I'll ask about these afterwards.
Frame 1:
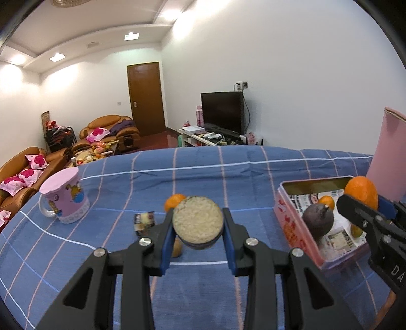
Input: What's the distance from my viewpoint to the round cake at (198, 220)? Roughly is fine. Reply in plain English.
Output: About 4 inches.
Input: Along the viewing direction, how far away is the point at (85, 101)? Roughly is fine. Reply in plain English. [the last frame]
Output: About 115 inches from the camera.
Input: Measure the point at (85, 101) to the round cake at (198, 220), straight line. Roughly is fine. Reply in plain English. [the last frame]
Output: The distance is about 177 inches.
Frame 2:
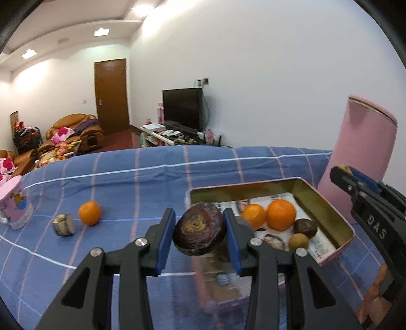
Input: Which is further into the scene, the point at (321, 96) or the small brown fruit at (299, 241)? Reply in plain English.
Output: The point at (321, 96) is more distant.
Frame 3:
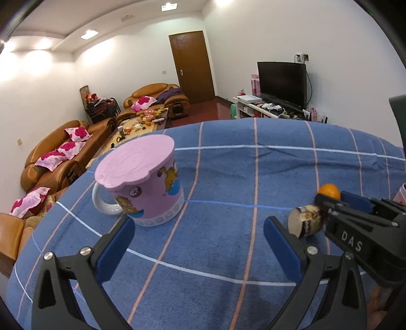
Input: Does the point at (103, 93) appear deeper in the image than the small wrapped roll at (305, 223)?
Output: Yes
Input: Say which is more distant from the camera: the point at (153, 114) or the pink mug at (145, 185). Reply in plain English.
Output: The point at (153, 114), it's more distant.
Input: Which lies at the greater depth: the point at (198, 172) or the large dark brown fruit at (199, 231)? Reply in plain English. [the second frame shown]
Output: the point at (198, 172)
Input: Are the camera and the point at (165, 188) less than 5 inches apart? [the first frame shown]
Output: No
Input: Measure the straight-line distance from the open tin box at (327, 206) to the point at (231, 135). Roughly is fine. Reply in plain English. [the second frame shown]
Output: It's about 51 inches.
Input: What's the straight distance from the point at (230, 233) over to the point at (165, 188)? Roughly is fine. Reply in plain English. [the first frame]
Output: About 8 inches apart.
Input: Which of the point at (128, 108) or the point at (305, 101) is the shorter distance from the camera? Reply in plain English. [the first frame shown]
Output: The point at (305, 101) is closest.
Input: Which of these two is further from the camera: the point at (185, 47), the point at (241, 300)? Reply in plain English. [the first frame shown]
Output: That would be the point at (185, 47).
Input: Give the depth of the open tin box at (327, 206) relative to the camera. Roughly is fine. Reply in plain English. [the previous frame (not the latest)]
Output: Around 7 inches.
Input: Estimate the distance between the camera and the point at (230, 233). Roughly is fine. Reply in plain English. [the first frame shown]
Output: Roughly 3 inches from the viewpoint.
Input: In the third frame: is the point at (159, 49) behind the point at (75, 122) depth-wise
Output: Yes
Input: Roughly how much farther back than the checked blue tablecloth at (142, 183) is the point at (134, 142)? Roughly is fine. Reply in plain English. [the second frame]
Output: 111 inches more distance.
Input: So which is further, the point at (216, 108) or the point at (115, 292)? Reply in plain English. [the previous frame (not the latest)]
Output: Probably the point at (216, 108).
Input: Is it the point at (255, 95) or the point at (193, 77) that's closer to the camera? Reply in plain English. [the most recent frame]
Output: Closer: the point at (255, 95)
